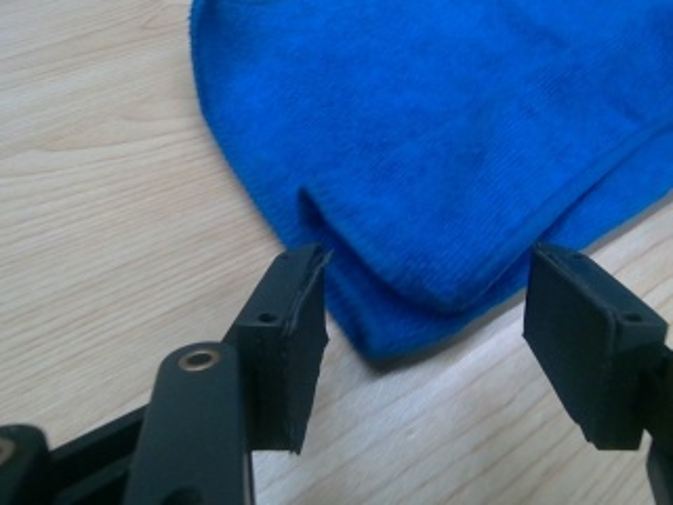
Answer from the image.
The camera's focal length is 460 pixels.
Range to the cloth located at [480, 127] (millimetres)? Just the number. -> 159
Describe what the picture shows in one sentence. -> A folded blue cloth lies on a light wood-grain surface, with the two black fingers of a gripper on either side of its corner.
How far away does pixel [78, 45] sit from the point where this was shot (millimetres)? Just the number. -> 202
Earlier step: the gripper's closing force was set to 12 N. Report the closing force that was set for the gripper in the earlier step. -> 12 N
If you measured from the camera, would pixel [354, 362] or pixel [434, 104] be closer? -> pixel [354, 362]
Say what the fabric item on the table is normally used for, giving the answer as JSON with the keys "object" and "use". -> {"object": "cloth", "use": "wiping, cleaning or drying things"}
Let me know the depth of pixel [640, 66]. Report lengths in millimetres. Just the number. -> 174
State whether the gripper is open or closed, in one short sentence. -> The gripper is open.
